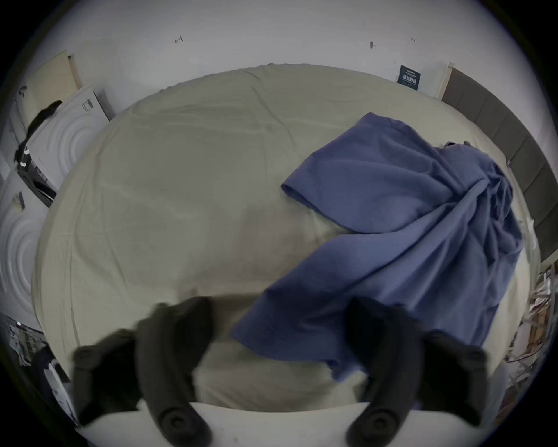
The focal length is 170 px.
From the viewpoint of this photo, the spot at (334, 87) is 26.4 cm away.
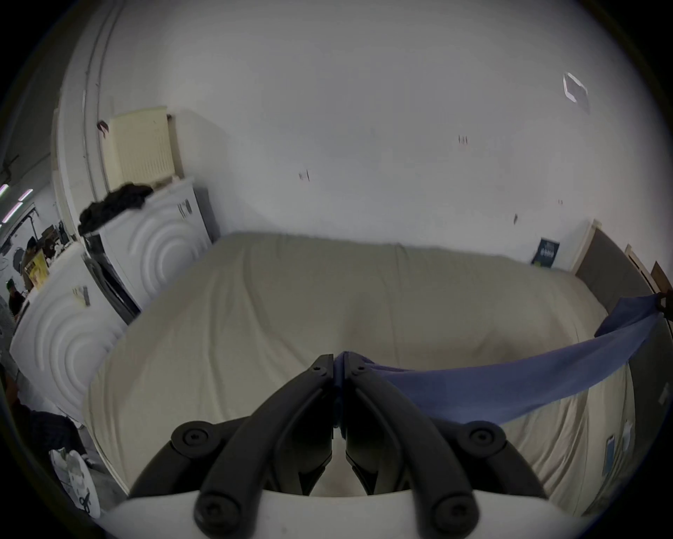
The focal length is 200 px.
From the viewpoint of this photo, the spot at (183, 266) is 83.2 cm away.
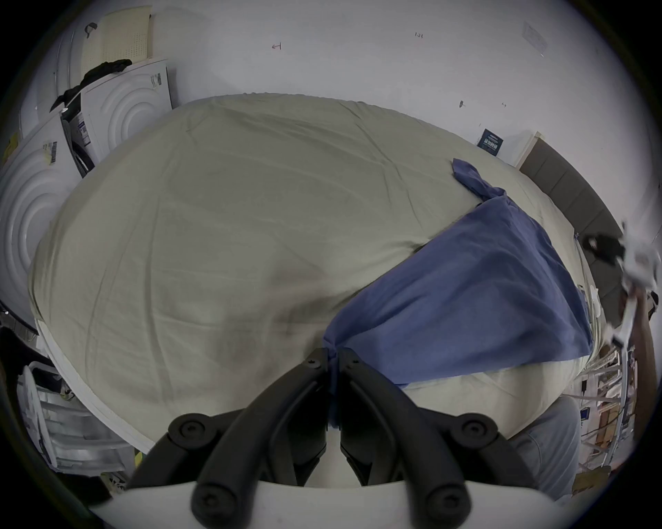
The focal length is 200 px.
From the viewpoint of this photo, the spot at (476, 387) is 13.9 cm away.
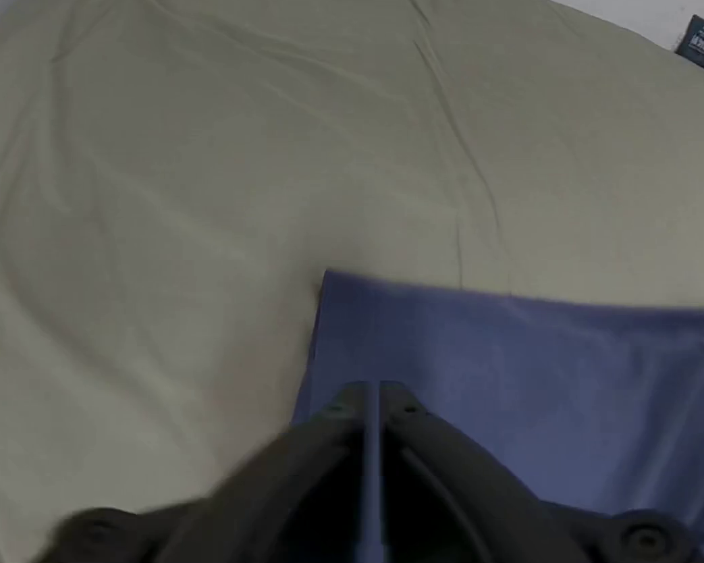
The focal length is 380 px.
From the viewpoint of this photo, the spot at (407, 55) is 34.3 cm away.
